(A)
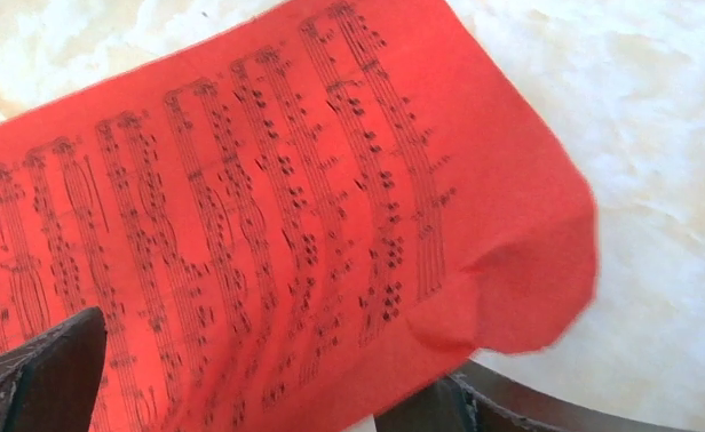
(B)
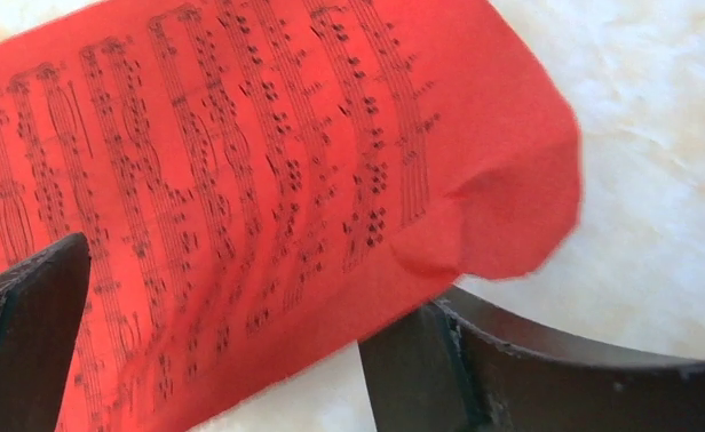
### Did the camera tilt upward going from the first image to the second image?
no

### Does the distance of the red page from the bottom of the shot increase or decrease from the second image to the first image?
decrease

